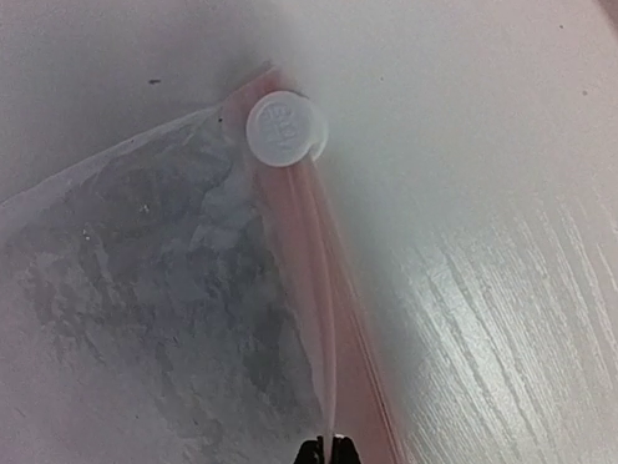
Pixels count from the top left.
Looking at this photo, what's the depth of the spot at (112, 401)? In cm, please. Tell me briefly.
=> Relative to the camera, the spot at (112, 401) sits at a depth of 10.6 centimetres.
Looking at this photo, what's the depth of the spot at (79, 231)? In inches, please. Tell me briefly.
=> From the lens, the spot at (79, 231) is about 4.0 inches away.
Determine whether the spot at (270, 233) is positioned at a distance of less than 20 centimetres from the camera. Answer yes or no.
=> Yes
